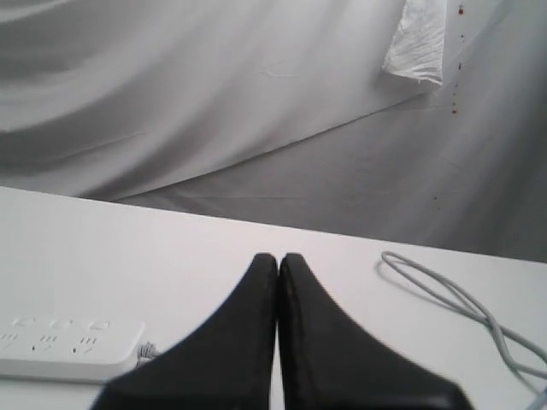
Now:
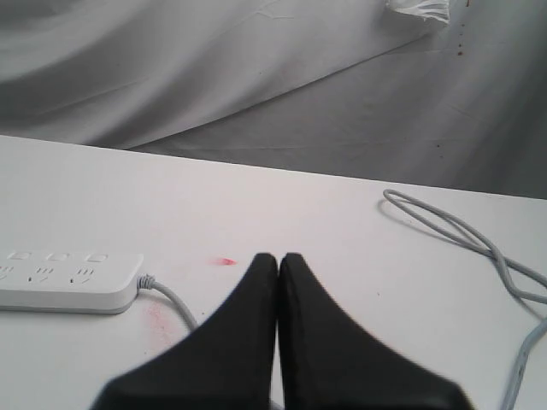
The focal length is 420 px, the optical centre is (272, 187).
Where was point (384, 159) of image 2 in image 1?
[382, 210]
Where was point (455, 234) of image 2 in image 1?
[452, 300]
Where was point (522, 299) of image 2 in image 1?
[519, 372]
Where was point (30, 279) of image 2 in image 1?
[33, 348]
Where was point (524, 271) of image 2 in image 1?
[520, 341]
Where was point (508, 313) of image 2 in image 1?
[504, 387]
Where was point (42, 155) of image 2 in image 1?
[48, 210]
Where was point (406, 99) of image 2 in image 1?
[403, 153]
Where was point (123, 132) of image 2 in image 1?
[128, 180]
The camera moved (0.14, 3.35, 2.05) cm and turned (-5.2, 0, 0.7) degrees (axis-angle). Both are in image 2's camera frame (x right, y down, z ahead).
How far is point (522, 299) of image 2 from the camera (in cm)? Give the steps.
In image 1: (519, 372)
Lens distortion: small
Without the rotation = (519, 372) rotated by (5.2, 0, -0.7) degrees = (512, 325)
Disparity in y = 325 - 299 = 26 px
Pixels from centre = 325 - 187 = 138 px
Depth = (focal length * move down - pixels from centre * move ahead) / disparity = (420 * 3.35 - 138 * 2.05) / 26 = (1407 - 282.9) / 26 = 1124.1 / 26 = 43.2 cm
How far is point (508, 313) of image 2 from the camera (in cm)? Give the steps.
In image 1: (504, 387)
Lens distortion: small
Without the rotation = (504, 387) rotated by (5.2, 0, -0.7) degrees = (497, 339)
Disparity in y = 339 - 313 = 26 px
Pixels from centre = 339 - 187 = 152 px
Depth = (focal length * move down - pixels from centre * move ahead) / disparity = (420 * 3.35 - 152 * 2.05) / 26 = (1407 - 311.6) / 26 = 1095.4 / 26 = 42.1 cm
